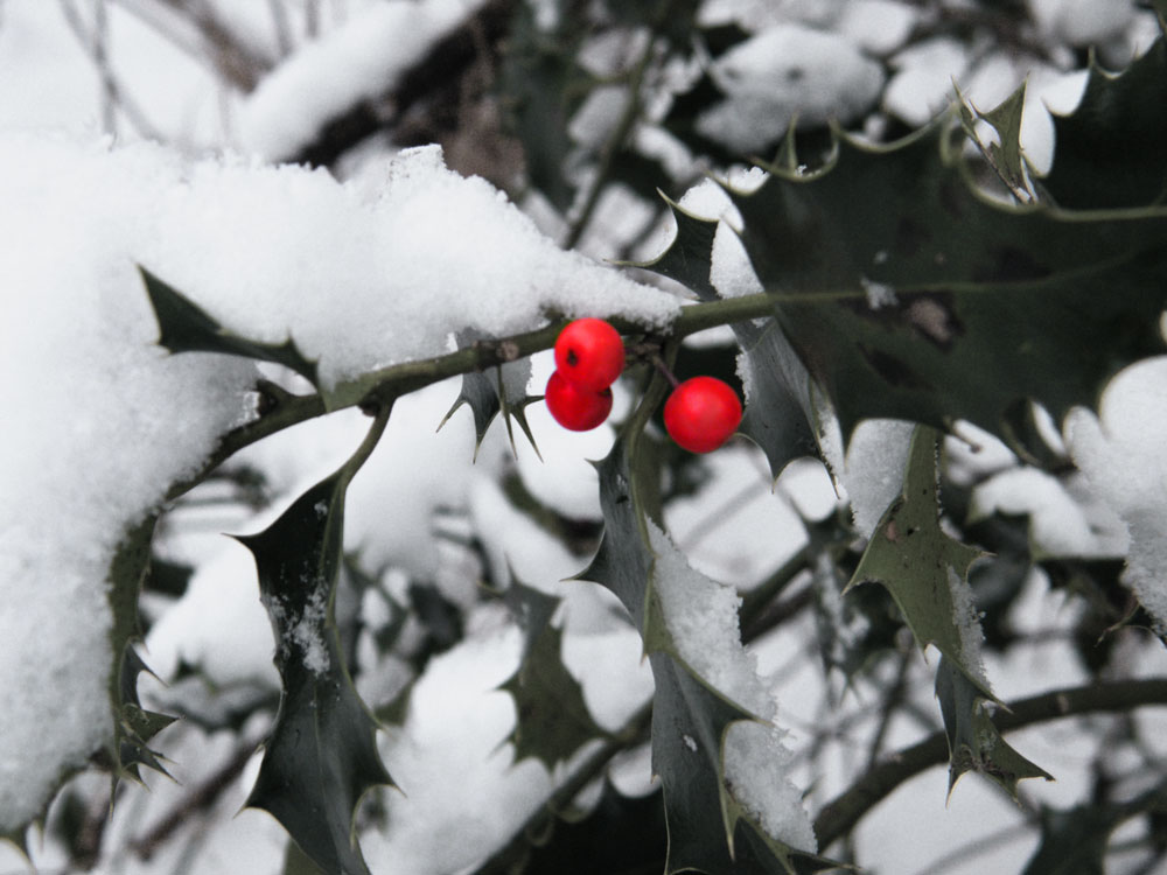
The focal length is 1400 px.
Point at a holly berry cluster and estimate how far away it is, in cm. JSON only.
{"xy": [605, 363], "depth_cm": 14.5}
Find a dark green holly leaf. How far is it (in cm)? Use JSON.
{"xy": [927, 565], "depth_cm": 15.9}
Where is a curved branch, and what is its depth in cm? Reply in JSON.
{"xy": [451, 368], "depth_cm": 15.0}
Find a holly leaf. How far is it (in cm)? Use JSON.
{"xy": [759, 352], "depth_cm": 16.5}
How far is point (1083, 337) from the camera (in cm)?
12.6
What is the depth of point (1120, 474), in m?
0.163
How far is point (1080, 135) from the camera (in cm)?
13.7
